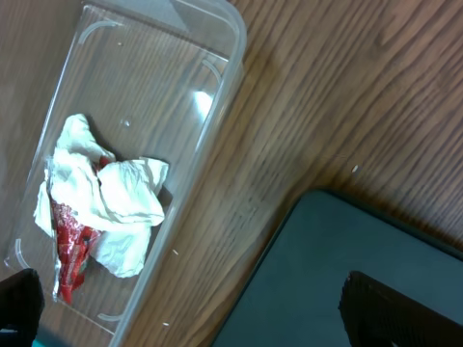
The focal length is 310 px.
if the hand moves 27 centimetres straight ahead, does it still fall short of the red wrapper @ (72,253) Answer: No
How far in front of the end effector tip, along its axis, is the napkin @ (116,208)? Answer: Approximately 15 centimetres
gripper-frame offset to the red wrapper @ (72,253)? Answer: Left by 11 centimetres / down by 11 centimetres / forward by 15 centimetres
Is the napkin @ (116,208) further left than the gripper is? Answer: Yes
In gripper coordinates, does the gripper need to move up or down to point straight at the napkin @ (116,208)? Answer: Down
